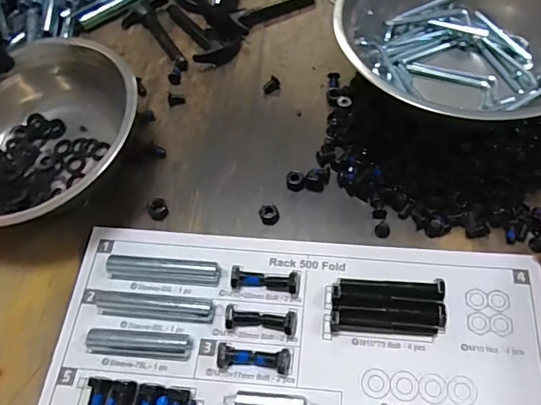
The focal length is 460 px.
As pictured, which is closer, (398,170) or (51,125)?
(398,170)

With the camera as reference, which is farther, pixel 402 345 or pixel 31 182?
pixel 31 182

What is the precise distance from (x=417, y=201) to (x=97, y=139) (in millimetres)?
301

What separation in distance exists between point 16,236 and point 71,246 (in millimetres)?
47

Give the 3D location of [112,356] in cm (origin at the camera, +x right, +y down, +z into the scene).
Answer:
(-11.8, 11.6, 35.3)

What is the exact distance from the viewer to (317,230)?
1.287ft

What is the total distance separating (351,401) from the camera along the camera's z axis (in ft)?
1.058

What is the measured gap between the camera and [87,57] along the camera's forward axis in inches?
15.99

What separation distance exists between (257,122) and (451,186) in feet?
0.635

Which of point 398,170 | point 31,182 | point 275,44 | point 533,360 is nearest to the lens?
point 533,360

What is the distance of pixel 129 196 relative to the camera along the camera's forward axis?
41.8 cm

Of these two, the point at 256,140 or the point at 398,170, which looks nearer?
the point at 398,170

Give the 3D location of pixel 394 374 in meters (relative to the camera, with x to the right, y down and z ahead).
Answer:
(0.091, 0.126, 0.329)

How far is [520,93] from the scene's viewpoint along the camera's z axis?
377 millimetres

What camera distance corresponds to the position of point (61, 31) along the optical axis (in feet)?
1.666

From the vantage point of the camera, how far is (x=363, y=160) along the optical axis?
39.5cm

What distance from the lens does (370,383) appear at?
0.327 m

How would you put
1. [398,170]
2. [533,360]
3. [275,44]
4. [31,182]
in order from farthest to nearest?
[275,44]
[31,182]
[398,170]
[533,360]

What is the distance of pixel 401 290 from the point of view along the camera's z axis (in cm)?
34.9

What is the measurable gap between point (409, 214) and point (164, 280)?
212mm

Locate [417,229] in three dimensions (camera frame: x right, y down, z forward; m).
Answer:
(0.126, 0.023, 0.382)

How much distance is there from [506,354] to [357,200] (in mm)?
167

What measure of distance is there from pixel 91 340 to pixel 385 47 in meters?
0.345
